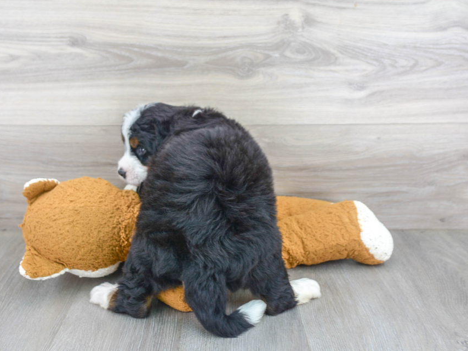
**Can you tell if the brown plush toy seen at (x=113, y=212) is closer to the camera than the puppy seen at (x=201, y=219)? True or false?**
false

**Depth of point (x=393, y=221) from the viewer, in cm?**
106.0 centimeters

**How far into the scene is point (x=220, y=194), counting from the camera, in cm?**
70.5 centimeters

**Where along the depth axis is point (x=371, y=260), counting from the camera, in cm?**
90.3 centimeters

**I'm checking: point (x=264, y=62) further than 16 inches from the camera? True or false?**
true

